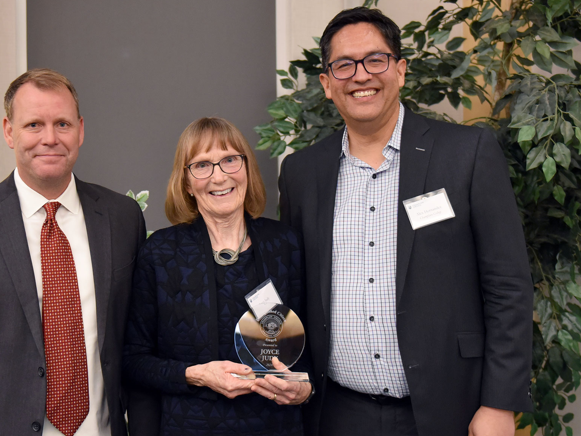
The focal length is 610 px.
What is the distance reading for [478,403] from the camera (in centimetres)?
177

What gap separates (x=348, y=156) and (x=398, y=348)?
60 cm

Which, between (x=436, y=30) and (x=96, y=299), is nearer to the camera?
(x=96, y=299)

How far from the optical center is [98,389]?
1645mm

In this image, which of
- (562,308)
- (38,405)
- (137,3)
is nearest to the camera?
(38,405)

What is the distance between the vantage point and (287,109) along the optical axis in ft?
8.74

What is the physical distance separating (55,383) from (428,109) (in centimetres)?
214

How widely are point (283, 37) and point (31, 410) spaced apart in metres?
2.61

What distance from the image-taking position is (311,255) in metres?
1.84

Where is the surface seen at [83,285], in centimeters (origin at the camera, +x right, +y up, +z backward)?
(-58, -19, -166)

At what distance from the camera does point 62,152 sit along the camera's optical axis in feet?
5.33

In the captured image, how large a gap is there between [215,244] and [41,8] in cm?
207

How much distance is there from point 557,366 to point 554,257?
395 mm

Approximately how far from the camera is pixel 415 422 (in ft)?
5.67

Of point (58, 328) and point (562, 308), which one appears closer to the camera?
point (58, 328)

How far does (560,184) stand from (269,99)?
1854mm

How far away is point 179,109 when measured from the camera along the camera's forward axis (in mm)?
3388

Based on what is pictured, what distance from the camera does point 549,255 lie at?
7.68 ft

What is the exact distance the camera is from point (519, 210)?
7.54 feet

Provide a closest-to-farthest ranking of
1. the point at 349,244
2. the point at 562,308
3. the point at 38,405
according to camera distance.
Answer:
1. the point at 38,405
2. the point at 349,244
3. the point at 562,308

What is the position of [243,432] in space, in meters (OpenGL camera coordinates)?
(-0.12, -0.56, -1.61)

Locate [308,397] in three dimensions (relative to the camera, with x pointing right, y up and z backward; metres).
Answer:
(0.05, -0.49, -1.67)

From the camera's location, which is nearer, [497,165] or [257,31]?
[497,165]
